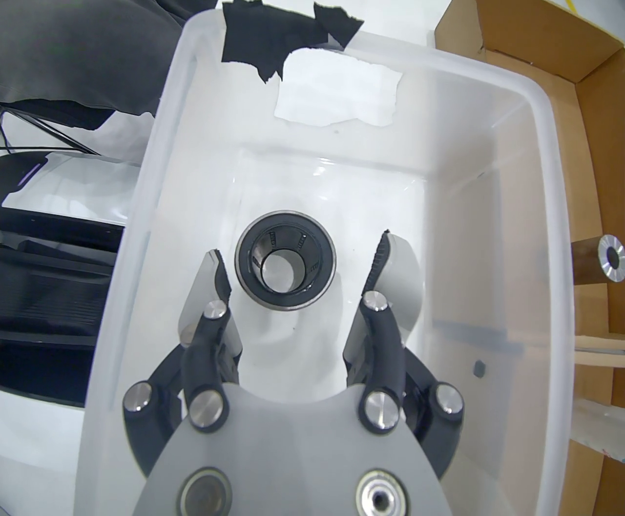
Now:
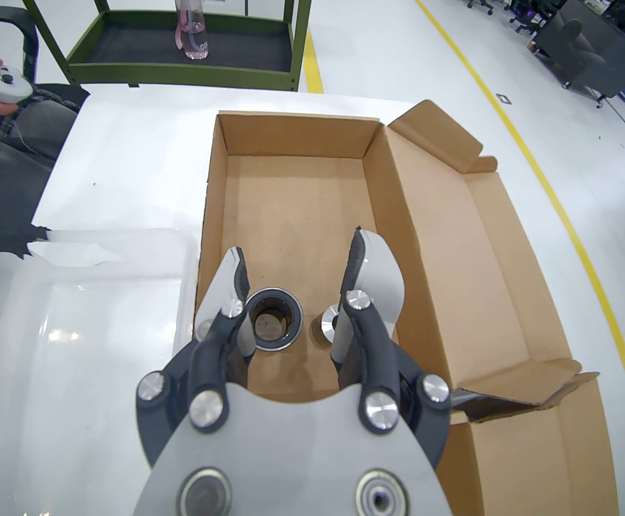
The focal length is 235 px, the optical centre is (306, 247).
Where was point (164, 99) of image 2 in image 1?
out of view
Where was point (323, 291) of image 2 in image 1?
hidden
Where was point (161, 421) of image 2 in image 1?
on the gripper
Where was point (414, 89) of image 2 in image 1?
hidden
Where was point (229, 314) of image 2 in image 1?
on the gripper
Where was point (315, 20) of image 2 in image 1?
out of view
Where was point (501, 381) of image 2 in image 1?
out of view
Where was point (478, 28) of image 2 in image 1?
out of view
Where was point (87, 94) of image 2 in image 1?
out of view
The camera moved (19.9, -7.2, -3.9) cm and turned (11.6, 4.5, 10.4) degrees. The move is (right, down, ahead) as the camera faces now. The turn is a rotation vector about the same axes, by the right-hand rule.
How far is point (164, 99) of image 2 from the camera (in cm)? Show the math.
Match in image 1: out of view, so can't triangulate
Depth: about 37.3 cm
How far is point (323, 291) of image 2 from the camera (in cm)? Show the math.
Match in image 1: hidden, so can't triangulate
Depth: about 27.6 cm
